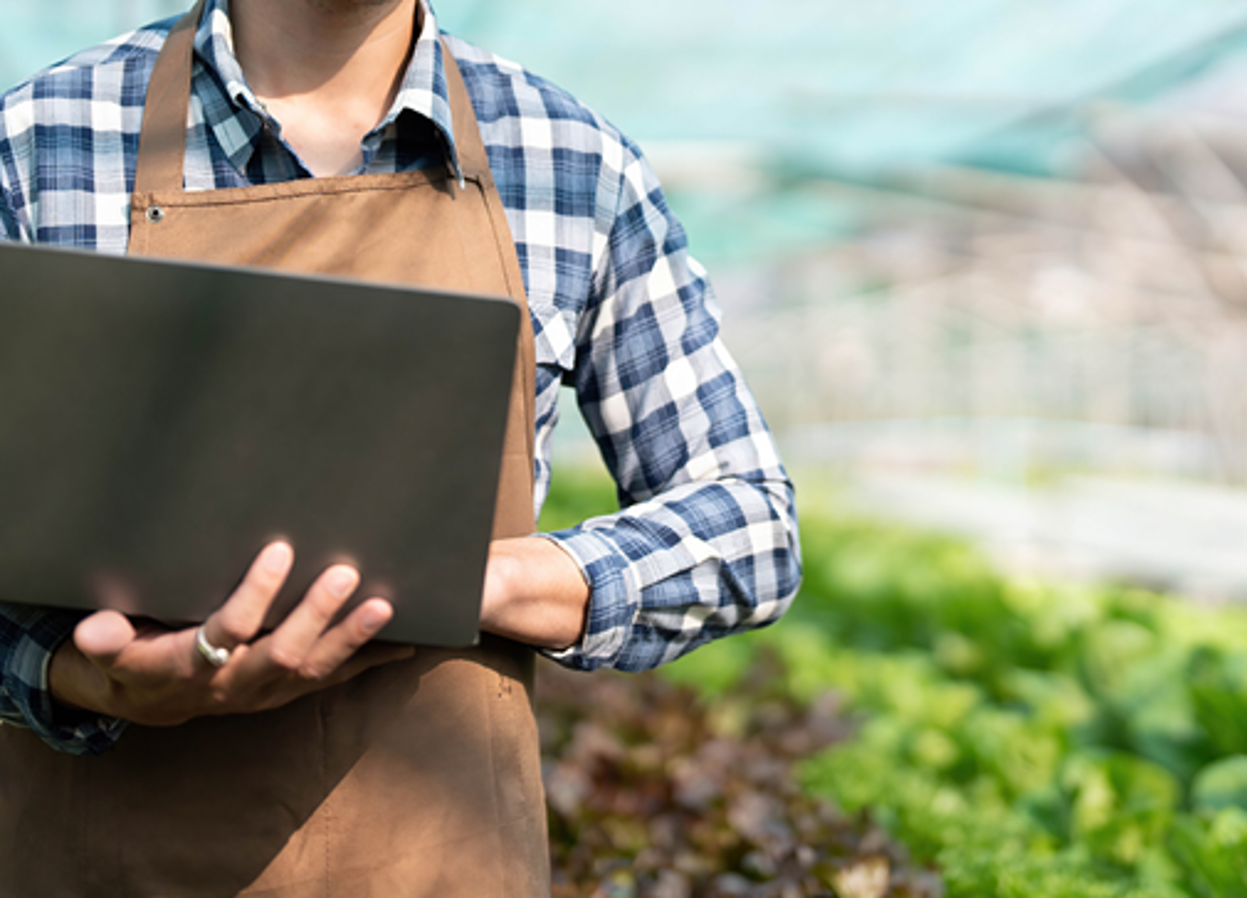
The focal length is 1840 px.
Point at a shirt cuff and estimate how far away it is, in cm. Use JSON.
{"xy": [601, 600], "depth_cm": 111.6}
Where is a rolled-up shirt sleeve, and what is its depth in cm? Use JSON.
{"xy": [670, 455], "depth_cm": 121.2}
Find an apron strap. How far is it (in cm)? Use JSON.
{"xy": [465, 124], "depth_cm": 118.4}
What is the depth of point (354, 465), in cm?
94.7
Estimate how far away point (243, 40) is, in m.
1.170
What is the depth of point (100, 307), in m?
0.928
